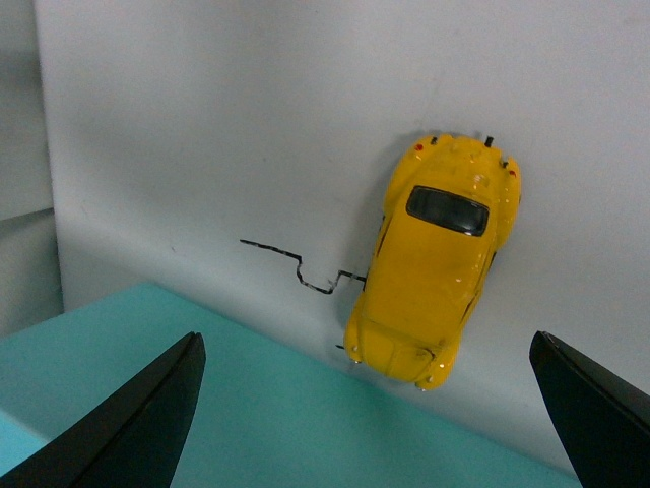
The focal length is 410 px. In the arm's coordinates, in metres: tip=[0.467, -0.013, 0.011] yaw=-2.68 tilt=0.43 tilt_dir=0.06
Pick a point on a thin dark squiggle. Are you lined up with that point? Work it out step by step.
Thin dark squiggle: at (296, 266)
Where the gripper would land: (398, 274)
Error right in the picture ≈ -0.055 m
Error up in the picture ≈ -0.021 m
Picture right, in the arm's axes = (cos(yaw), sin(yaw)) = (cos(-2.68), sin(-2.68)) = (-0.895, -0.445)
Picture up, in the arm's axes = (-sin(yaw), cos(yaw)) = (0.445, -0.895)
Move = error right · picture right + error up · picture up = -0.055 · (-0.895, -0.445) + (-0.021) · (0.445, -0.895) = (0.040, 0.043) m
Target = tip + move = (0.467, -0.013) + (0.040, 0.043) = (0.507, 0.030) m
Distance to move = √(0.040² + 0.043²) = 0.059 m
Lined up (within 0.02 m)? 0.059 ≥ 0.02, so no
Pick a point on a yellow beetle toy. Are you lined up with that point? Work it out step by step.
Yellow beetle toy: at (437, 264)
Where the gripper would land: (398, 274)
Error right in the picture ≈ 0.013 m
Error up in the picture ≈ 0.005 m
Picture right, in the arm's axes = (cos(yaw), sin(yaw)) = (cos(-2.68), sin(-2.68)) = (-0.895, -0.445)
Picture up, in the arm's axes = (-sin(yaw), cos(yaw)) = (0.445, -0.895)
Move = error right · picture right + error up · picture up = 0.013 · (-0.895, -0.445) + 0.005 · (0.445, -0.895) = (-0.009, -0.010) m
Target = tip + move = (0.467, -0.013) + (-0.009, -0.010) = (0.458, -0.023) m
Distance to move = √((-0.009)² + (-0.010)²) = 0.013 m
Lined up (within 0.02 m)? 0.013 < 0.02, so yes
